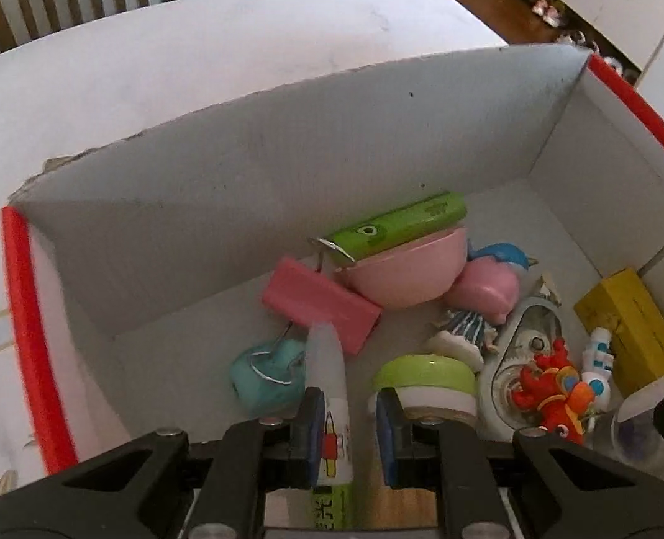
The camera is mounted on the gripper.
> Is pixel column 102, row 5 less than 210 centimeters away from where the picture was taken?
Yes.
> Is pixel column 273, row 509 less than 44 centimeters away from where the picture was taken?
Yes.
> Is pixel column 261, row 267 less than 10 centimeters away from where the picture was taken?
No.
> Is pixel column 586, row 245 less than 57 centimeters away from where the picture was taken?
Yes.
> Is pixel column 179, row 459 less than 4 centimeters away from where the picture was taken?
No.
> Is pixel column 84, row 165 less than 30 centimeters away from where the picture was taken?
Yes.
